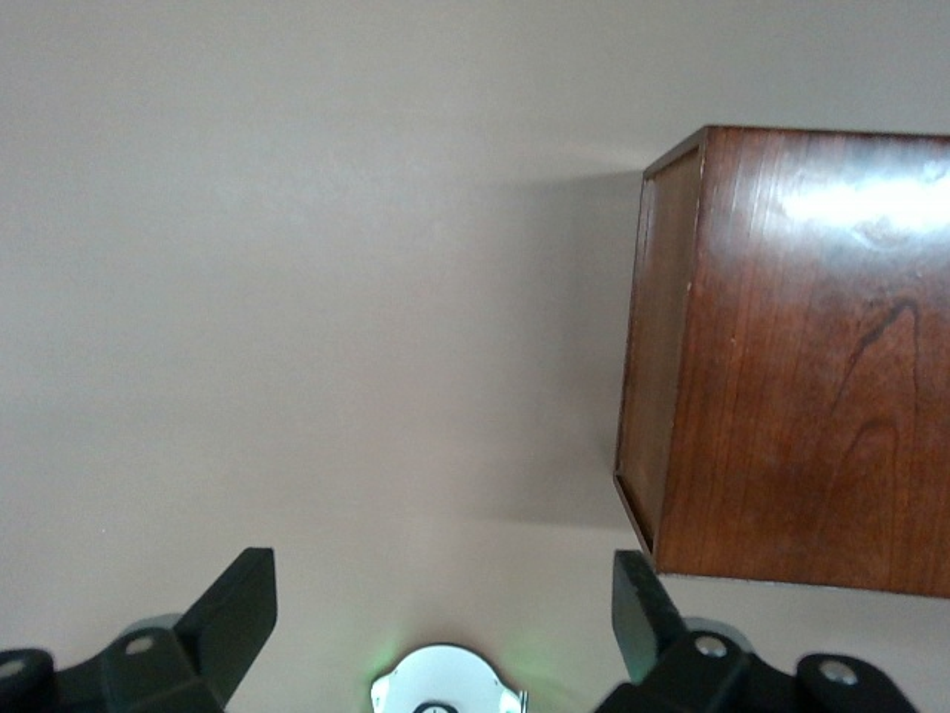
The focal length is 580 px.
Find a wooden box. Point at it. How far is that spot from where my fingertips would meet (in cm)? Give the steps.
Where the fingertips would meet: pixel (443, 580), depth ≈ 16.4 cm
Wooden box: pixel (794, 358), depth ≈ 42.1 cm
Forward = object depth - fingertip depth = 42.1 - 16.4 = 25.7 cm
Right of the fingertips ≈ 24.2 cm
Down from the fingertips ≈ -6.5 cm
Straight-line distance = √(forward² + right² + down²) = √(25.7² + 24.2² + (-6.5)²) = 35.9 cm
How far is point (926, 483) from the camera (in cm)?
42.9
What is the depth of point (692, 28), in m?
0.578
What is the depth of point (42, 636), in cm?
75.8
